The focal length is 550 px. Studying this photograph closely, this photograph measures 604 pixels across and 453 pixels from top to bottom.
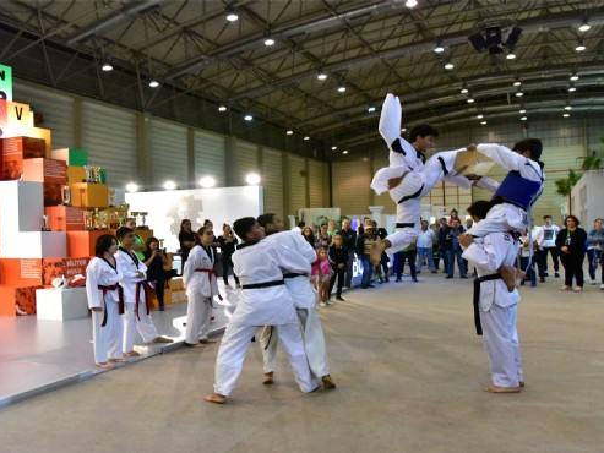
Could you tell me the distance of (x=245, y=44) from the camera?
636 inches

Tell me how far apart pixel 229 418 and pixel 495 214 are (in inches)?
101

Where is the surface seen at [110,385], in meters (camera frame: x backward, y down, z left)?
(-4.76, 1.40, 1.68)

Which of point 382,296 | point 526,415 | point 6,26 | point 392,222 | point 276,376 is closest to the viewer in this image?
point 526,415

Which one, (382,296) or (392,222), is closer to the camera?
(382,296)

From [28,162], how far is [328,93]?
16703 millimetres

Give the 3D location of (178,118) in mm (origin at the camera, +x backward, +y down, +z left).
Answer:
(-20110, -4019, 4590)

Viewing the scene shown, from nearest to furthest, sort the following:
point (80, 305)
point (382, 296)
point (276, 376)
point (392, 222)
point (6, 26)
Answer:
point (276, 376), point (80, 305), point (382, 296), point (6, 26), point (392, 222)

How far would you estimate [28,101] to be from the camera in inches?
565

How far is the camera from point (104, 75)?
666 inches

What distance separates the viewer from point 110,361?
5413 mm

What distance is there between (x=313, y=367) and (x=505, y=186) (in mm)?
2130

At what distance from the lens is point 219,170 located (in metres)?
22.7

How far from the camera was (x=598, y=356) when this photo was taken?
216 inches

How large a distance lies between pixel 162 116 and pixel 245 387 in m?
16.2

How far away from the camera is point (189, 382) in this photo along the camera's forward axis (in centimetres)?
479

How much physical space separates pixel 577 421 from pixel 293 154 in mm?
25429

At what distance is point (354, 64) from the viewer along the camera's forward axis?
62.0 feet

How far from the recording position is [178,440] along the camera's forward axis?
135 inches

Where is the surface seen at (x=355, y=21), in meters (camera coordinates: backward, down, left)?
(-16.89, -6.32, -1.66)

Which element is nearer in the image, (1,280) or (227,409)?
(227,409)

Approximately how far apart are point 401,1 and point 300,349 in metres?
12.0

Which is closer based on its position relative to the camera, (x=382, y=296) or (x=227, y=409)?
(x=227, y=409)
